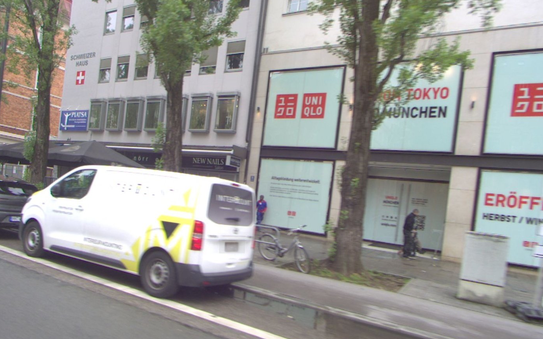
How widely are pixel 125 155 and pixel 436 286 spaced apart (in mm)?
18930

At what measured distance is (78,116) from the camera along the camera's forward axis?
2577 centimetres

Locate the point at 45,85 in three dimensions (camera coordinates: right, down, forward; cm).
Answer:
(-954, -344, 1591)

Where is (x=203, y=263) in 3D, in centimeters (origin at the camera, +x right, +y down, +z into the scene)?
(-98, 129, 540)

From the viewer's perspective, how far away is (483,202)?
48.4ft

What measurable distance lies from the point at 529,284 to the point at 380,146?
23.2ft

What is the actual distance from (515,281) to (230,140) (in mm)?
13250

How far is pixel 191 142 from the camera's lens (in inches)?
836

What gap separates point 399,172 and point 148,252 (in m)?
14.7

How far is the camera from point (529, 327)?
674 cm

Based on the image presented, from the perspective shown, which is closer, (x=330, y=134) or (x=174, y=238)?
(x=174, y=238)

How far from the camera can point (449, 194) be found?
17.2 m

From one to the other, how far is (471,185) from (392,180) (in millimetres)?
3770

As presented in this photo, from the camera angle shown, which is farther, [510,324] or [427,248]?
[427,248]

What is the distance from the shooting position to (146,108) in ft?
75.6

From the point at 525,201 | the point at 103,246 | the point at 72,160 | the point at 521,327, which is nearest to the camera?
the point at 103,246

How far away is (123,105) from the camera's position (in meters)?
23.9

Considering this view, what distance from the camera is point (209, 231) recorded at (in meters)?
5.50

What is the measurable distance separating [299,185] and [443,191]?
20.2 ft

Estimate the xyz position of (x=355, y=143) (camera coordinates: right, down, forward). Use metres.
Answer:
(2.08, -0.61, 9.98)

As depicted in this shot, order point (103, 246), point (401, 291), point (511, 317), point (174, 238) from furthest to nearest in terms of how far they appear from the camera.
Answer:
point (401, 291), point (511, 317), point (103, 246), point (174, 238)

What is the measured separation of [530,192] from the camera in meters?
14.2

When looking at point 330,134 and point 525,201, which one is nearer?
point 525,201
